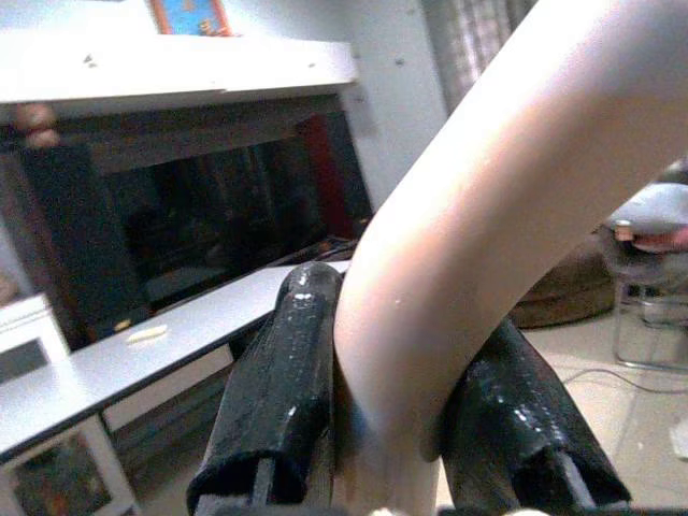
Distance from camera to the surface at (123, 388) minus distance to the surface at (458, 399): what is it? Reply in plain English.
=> Subtracting the depth of the surface at (458, 399) from that of the surface at (123, 388) gives 82.9 cm.
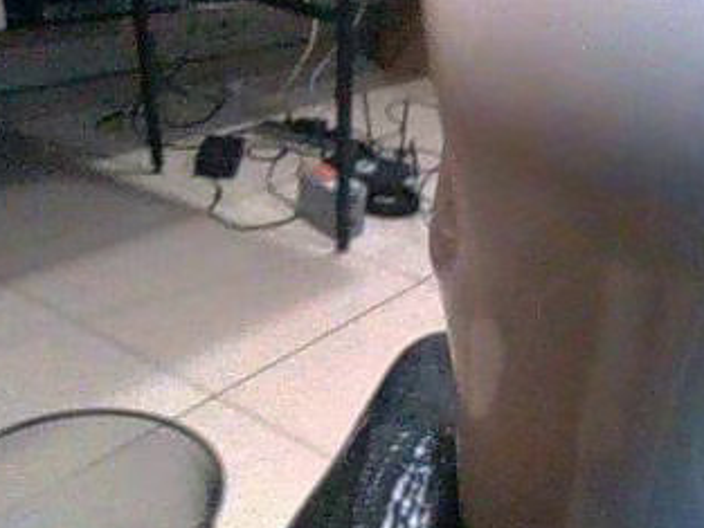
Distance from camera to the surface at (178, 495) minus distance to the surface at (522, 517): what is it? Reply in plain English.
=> Subtracting the depth of the surface at (522, 517) from that of the surface at (178, 495) gives 79.6 cm.
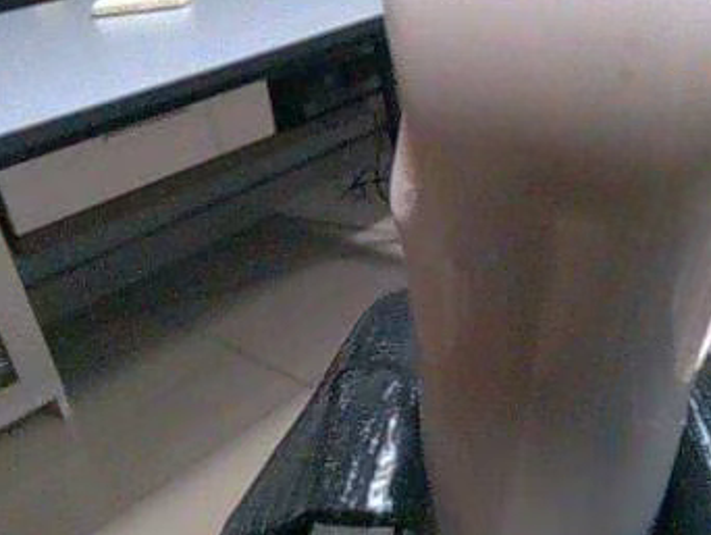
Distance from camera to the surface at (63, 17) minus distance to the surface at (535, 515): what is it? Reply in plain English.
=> Subtracting the depth of the surface at (535, 515) from that of the surface at (63, 17) gives 101.6 cm.
